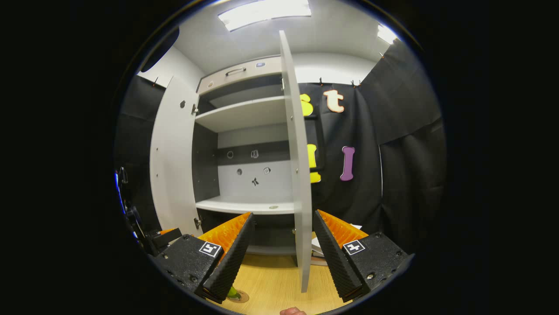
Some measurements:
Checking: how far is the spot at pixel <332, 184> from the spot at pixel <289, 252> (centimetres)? 60.4
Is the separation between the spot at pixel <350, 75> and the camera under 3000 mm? yes
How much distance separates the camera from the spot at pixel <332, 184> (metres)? 0.893
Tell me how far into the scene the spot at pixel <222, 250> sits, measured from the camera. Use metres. 0.069
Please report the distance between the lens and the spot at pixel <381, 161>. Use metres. 0.921
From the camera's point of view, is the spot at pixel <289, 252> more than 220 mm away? yes
